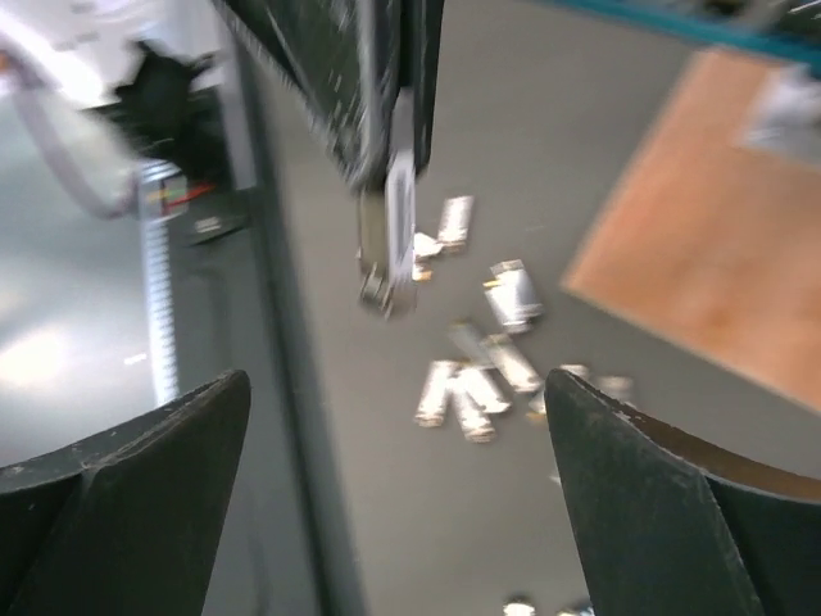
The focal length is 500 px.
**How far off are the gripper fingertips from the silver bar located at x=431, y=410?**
28.0 cm

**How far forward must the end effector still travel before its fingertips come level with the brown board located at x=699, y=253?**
20.7 cm

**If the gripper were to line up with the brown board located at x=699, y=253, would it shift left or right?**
right

